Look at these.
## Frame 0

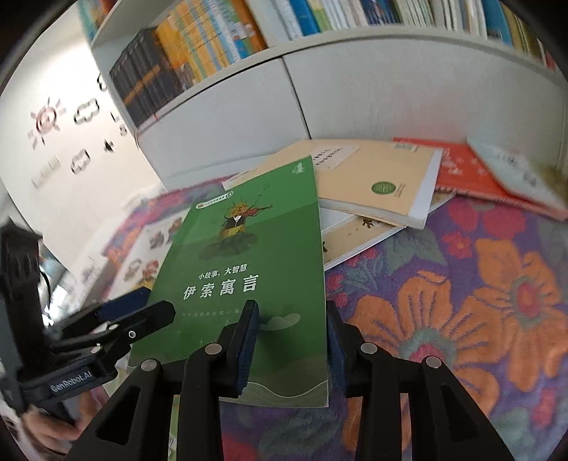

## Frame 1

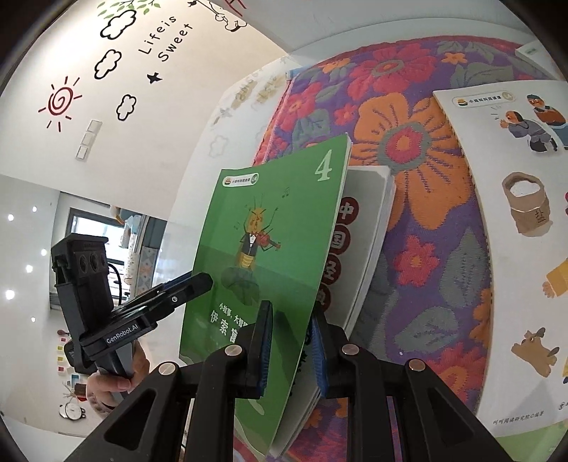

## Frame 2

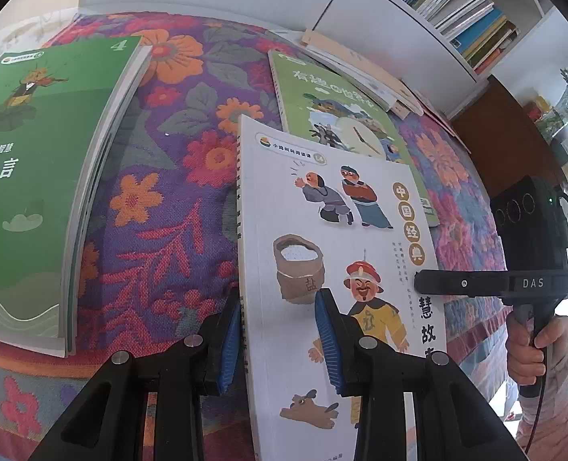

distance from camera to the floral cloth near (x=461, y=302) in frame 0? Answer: Approximately 0.103 meters.
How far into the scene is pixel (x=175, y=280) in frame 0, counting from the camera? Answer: Somewhere near 0.181 meters.
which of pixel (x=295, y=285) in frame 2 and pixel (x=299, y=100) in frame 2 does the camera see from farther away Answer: Pixel (x=299, y=100) in frame 2, it's more distant.
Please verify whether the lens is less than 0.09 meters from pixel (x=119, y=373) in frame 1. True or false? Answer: false
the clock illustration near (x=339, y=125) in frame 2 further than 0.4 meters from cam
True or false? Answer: false
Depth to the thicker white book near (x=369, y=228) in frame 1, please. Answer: The depth is 0.114 meters.
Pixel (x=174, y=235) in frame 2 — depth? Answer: Roughly 0.114 meters from the viewpoint.
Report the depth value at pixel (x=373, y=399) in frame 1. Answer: Close to 0.050 meters.
